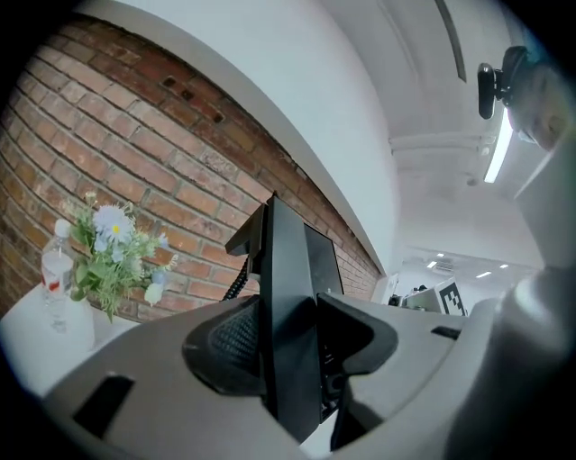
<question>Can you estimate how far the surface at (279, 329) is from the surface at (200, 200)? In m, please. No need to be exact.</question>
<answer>Close to 0.37 meters.</answer>
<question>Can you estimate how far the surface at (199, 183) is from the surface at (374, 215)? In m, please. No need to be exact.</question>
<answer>Close to 1.06 meters.</answer>
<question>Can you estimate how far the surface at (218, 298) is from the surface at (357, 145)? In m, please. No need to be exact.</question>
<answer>Close to 0.94 meters.</answer>
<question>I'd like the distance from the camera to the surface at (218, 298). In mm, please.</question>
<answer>Around 387 millimeters.</answer>
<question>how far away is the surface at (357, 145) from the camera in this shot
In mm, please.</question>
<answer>I'd estimate 622 millimeters.</answer>
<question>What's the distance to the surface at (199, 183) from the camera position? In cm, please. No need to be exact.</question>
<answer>I'd estimate 32 centimeters.</answer>
